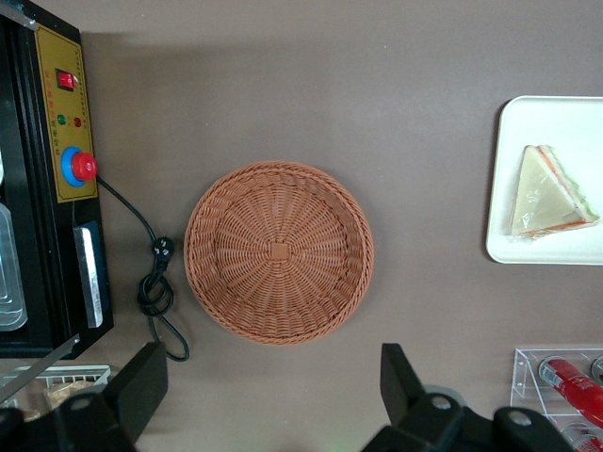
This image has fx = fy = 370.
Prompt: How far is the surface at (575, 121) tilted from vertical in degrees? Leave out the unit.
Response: 89

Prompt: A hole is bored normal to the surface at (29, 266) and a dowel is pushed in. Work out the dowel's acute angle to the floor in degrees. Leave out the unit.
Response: 87

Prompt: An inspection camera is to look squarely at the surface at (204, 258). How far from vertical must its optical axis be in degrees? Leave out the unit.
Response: 59

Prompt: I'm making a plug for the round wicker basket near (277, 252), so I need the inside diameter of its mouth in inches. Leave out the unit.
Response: 10.8

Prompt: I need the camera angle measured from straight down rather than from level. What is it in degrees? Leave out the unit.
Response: 10

